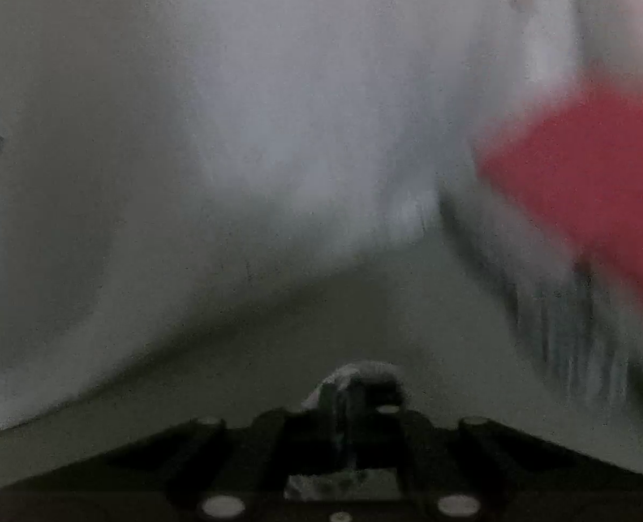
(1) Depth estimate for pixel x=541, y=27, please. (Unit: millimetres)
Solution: Around 332 millimetres.
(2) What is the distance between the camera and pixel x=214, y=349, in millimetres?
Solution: I'd estimate 396 millimetres.
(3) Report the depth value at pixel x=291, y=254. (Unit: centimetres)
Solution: It's roughly 36.9 centimetres from the lens.
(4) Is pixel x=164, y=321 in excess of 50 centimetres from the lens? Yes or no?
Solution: no
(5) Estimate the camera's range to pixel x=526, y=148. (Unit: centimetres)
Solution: The camera is 29.0 centimetres from pixel x=526, y=148.
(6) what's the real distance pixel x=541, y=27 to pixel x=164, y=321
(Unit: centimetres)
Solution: Somewhere around 49.8 centimetres.
